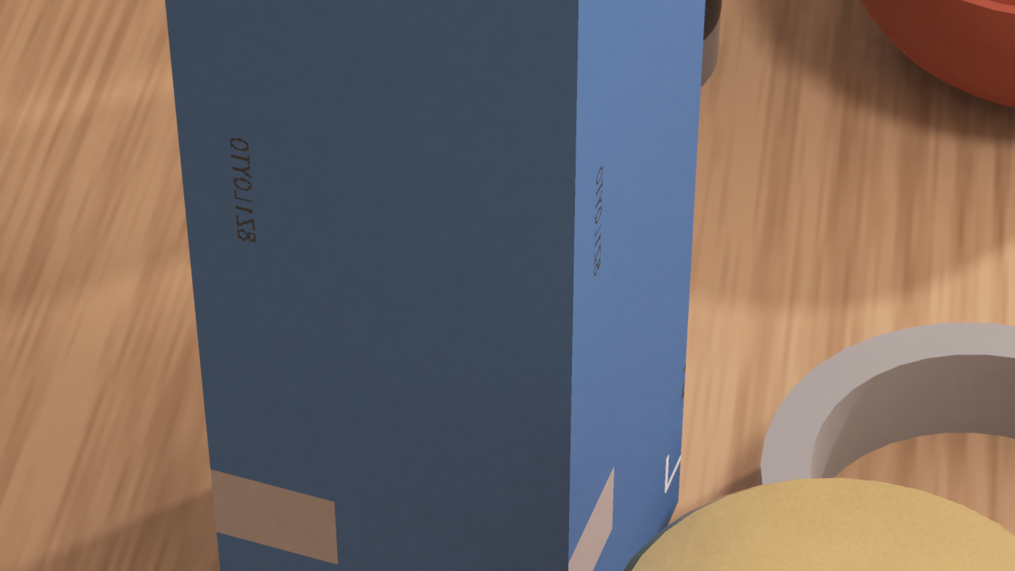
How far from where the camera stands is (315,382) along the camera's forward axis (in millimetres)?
546

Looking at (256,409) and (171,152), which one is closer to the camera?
(256,409)

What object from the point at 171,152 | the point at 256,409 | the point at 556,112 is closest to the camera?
the point at 556,112

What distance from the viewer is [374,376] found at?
53.9 centimetres

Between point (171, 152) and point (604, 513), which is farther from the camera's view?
point (171, 152)

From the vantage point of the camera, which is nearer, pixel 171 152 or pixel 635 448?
pixel 635 448

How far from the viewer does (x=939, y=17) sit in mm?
706

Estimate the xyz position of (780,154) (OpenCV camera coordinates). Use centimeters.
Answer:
(6.8, -3.2, 73.5)

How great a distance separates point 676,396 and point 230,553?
9.9 cm

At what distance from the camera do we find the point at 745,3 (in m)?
0.782

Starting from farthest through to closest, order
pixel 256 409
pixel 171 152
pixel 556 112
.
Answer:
pixel 171 152 > pixel 256 409 > pixel 556 112

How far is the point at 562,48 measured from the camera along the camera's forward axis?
47.4cm

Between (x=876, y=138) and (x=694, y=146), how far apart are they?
0.174 m

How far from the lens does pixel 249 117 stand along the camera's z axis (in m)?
0.508

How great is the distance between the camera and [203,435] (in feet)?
2.171

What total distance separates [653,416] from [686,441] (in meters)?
0.063

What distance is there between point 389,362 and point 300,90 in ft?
0.198

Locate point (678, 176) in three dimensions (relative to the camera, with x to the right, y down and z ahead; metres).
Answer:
(0.033, -0.021, 0.568)

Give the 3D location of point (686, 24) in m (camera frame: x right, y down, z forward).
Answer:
(0.033, -0.048, 0.545)

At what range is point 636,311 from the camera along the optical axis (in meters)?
0.560

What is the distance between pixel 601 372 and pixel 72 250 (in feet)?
0.678

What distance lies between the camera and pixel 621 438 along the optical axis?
0.574 meters

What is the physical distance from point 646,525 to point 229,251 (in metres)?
0.129
